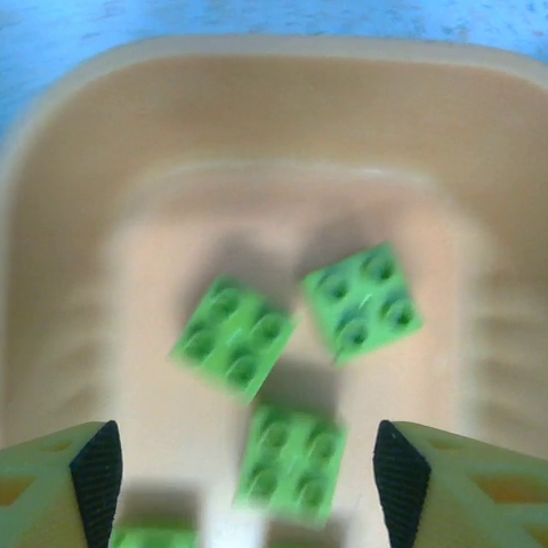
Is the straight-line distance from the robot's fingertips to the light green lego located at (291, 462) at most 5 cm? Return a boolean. False
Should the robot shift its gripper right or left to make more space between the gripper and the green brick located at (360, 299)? Left.
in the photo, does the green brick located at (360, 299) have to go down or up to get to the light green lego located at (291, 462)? Down.
